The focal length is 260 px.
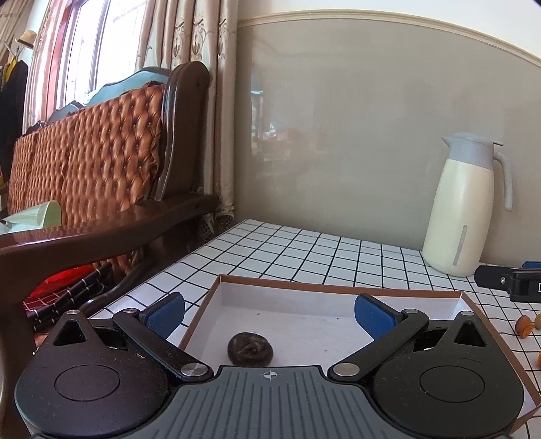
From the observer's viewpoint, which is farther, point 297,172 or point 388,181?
point 297,172

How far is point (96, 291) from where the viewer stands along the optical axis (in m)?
0.47

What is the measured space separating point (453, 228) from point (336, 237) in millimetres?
264

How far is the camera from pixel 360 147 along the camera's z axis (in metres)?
0.55

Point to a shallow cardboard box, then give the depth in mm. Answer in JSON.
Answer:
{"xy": [340, 291], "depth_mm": 290}

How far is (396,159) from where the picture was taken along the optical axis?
1.723 feet

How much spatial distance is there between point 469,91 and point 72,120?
120.1 cm

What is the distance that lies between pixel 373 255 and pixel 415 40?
0.51m

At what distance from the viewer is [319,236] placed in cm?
57.5

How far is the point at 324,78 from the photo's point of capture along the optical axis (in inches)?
21.17

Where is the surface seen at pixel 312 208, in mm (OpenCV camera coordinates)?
(101, -28, 629)

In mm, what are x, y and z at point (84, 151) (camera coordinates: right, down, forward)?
(-564, -218, 625)

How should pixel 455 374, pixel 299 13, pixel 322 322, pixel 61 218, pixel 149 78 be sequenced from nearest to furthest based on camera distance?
pixel 455 374 → pixel 322 322 → pixel 299 13 → pixel 149 78 → pixel 61 218

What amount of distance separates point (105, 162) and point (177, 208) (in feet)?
0.96

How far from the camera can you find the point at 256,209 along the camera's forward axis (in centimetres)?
68.6

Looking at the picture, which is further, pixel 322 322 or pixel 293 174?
pixel 293 174

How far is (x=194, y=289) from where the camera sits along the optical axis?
0.34m

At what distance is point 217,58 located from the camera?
1.861 ft

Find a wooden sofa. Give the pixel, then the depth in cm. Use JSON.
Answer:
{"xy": [97, 160], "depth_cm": 58.7}
